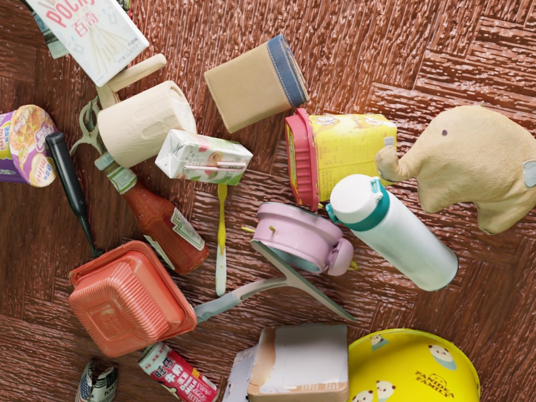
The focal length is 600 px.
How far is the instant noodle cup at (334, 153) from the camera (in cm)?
75.3
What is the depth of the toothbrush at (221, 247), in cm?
87.7
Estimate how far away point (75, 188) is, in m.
0.864
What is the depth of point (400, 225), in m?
0.708
